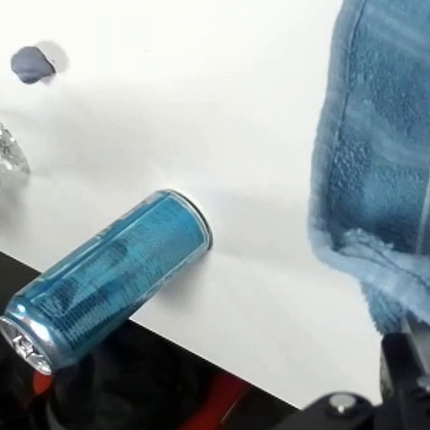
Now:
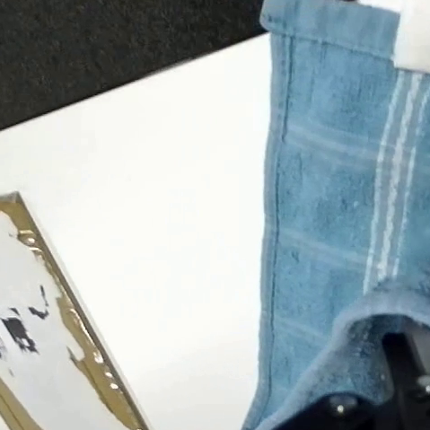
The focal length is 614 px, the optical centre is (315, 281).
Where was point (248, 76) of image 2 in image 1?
out of view
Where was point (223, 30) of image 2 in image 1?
out of view
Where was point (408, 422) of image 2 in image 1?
on the gripper
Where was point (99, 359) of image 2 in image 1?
out of view
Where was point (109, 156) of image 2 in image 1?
out of view
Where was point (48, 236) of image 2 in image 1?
out of view
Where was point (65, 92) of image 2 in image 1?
out of view
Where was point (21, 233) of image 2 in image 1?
out of view
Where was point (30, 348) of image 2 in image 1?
out of view
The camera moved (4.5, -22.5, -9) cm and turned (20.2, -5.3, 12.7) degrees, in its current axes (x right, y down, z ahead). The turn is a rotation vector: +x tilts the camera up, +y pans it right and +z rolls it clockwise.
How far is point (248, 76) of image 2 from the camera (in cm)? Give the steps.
In image 1: out of view, so can't triangulate
Depth by eye ~ 23.8 cm
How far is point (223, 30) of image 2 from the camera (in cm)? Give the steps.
In image 1: out of view, so can't triangulate
Depth by eye ~ 23.6 cm
